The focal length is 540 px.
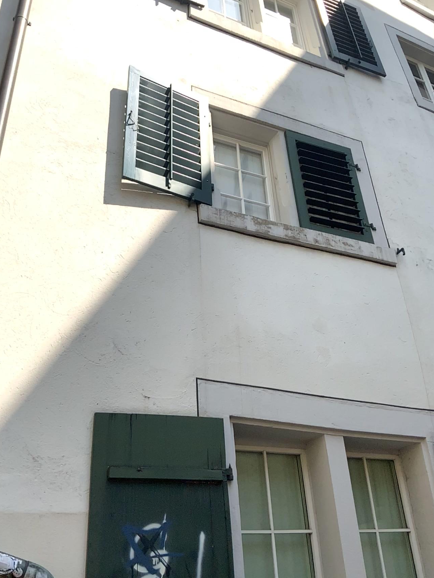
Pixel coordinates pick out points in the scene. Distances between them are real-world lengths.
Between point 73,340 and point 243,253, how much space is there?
147cm

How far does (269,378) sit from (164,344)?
0.73 m

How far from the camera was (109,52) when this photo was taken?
449 cm

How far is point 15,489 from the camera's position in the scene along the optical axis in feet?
8.65

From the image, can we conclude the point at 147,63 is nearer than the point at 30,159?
No

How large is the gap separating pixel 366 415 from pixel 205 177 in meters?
2.33

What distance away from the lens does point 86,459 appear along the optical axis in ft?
9.32

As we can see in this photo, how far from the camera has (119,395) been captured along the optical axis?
3.11m

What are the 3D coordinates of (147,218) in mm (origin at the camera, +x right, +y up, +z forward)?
(-490, 500, 3818)

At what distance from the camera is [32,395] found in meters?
2.88

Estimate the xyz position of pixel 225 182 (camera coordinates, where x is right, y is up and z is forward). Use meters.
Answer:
(0.08, 0.94, 4.81)

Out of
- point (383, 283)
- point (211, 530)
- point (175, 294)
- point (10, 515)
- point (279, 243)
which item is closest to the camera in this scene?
point (10, 515)

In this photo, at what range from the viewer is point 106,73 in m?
4.39

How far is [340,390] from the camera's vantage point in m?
3.79

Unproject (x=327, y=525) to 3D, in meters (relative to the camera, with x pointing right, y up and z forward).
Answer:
(0.70, -1.49, 3.44)

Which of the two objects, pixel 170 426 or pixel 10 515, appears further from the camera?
pixel 170 426

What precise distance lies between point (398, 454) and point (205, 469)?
5.68 ft

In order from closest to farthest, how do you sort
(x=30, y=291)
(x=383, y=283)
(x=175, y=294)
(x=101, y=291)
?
1. (x=30, y=291)
2. (x=101, y=291)
3. (x=175, y=294)
4. (x=383, y=283)

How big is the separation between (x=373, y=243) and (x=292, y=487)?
7.33ft

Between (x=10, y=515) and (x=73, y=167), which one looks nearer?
(x=10, y=515)

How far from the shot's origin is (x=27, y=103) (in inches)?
151

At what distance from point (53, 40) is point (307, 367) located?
316cm

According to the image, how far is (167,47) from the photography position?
16.1 ft
